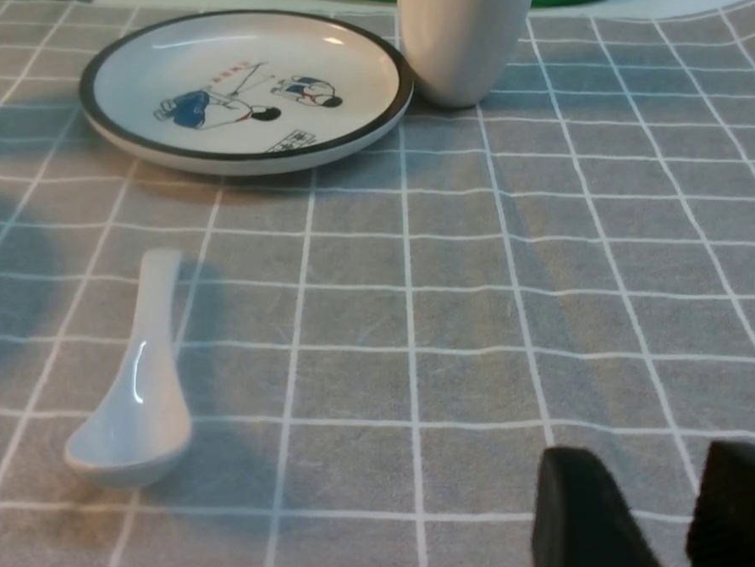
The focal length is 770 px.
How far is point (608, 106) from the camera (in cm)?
48.8
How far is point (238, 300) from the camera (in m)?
0.34
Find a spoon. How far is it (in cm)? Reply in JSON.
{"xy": [128, 443], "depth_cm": 26.2}
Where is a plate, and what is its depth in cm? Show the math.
Pixel: (233, 91)
Endpoints: (79, 92), (411, 92)
Apparent size = 411 - 79 = 332 px
Actual size ~ 18.7 cm
Distance = focal length * actual size / apparent size = 770 * 18.7 / 332 = 43.4 cm
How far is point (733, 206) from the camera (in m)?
0.41
